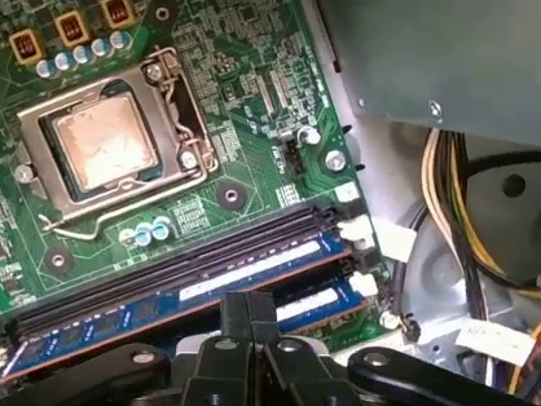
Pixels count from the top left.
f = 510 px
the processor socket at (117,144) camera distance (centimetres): 19.5
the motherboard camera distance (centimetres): 19.3
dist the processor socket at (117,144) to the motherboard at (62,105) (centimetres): 2.5
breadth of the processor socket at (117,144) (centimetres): 5.1
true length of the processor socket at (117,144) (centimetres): 7.2
